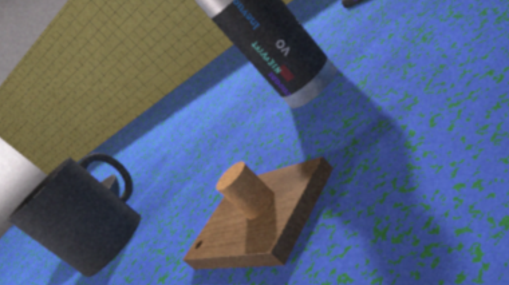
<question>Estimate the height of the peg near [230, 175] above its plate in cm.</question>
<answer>3.1</answer>
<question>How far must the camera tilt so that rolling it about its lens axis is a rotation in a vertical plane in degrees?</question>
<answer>18</answer>
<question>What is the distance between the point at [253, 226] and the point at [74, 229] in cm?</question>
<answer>27.3</answer>
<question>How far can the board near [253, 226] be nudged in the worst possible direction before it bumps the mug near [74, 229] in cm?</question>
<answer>19.1</answer>
